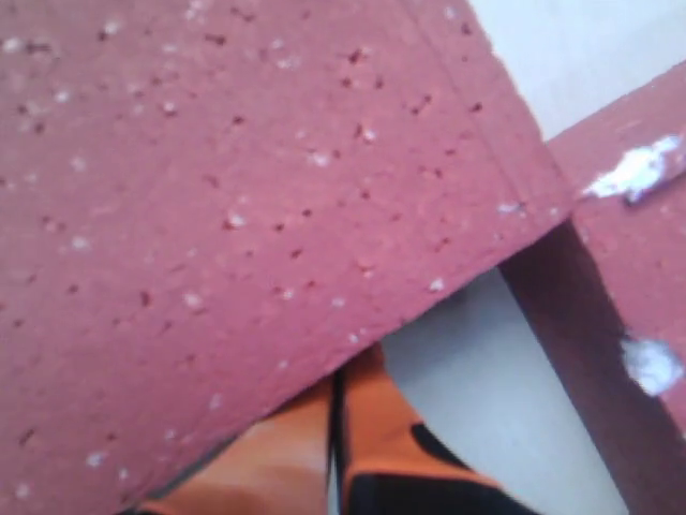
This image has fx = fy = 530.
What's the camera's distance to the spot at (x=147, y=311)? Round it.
8 cm
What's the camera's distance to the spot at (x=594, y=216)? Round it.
10 cm
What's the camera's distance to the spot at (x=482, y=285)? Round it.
15 cm
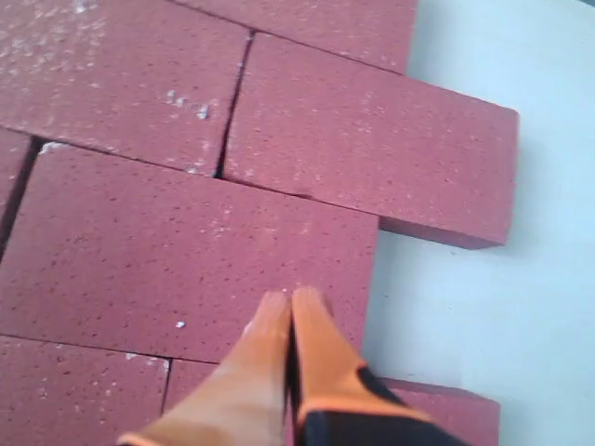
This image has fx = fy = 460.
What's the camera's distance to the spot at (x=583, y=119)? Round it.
47 cm
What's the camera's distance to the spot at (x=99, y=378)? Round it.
28 cm
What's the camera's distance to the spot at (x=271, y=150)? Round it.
33 cm
